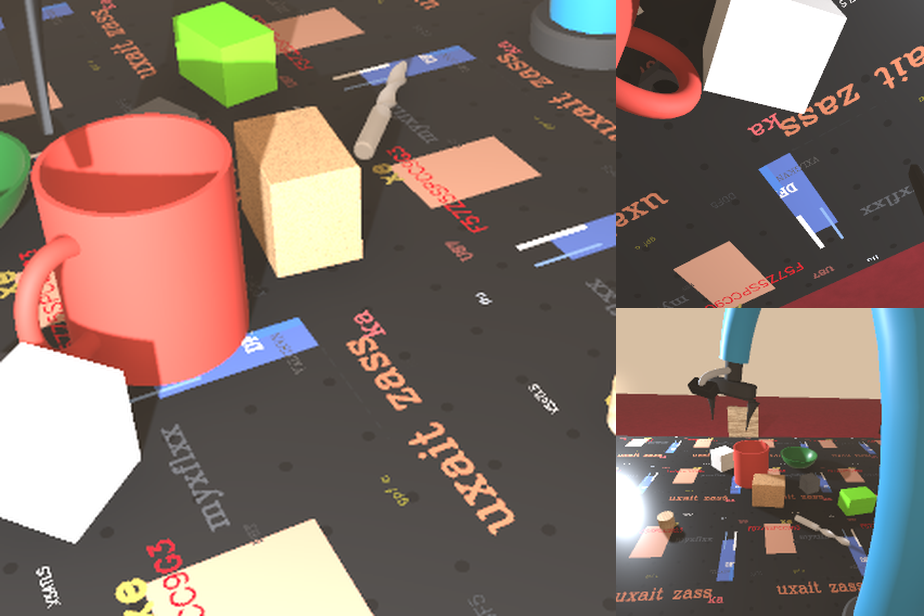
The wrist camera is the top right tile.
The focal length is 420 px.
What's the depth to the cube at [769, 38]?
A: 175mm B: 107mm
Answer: A
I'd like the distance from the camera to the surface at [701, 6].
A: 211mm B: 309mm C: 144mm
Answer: A
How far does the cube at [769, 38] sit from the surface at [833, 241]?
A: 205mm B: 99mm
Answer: A
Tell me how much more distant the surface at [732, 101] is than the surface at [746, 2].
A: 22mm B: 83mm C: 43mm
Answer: B
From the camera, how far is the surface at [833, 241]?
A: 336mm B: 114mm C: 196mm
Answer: A
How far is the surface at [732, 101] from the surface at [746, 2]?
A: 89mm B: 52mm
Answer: A
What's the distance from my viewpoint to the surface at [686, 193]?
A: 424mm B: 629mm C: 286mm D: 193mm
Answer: C
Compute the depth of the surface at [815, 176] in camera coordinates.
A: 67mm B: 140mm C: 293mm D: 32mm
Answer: C
